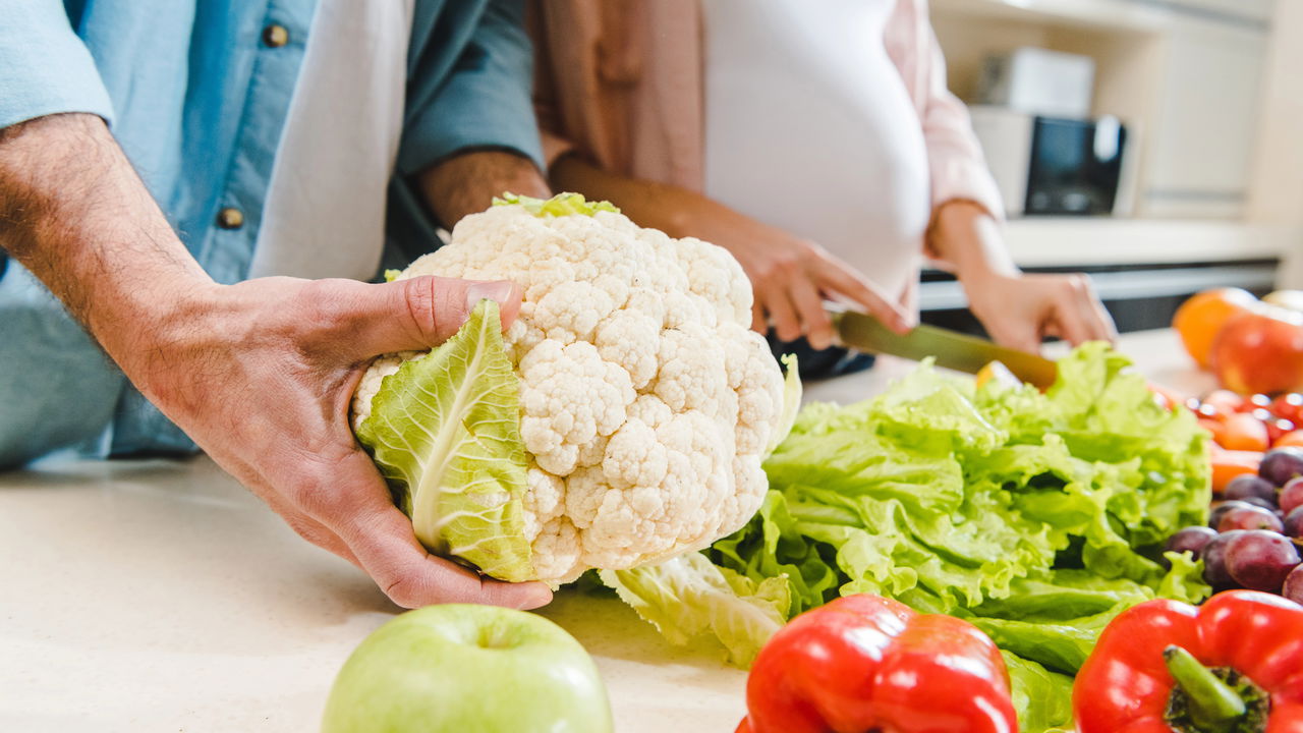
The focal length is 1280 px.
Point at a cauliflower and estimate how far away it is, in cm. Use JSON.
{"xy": [587, 398], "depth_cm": 48.3}
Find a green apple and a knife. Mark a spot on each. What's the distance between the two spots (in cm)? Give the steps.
Green apple: pixel (468, 677), depth ≈ 37.8 cm
Knife: pixel (940, 347), depth ≈ 82.8 cm
Offset in the image plane ≈ 26.1 cm
Depth offset = 82.8 - 37.8 = 45.0 cm
Distance = √(offset in the image plane² + depth offset²) = √(26.1² + 45.0²) = 52.0 cm
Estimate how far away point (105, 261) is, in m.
0.511
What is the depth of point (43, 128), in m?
0.530
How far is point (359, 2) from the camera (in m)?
0.642
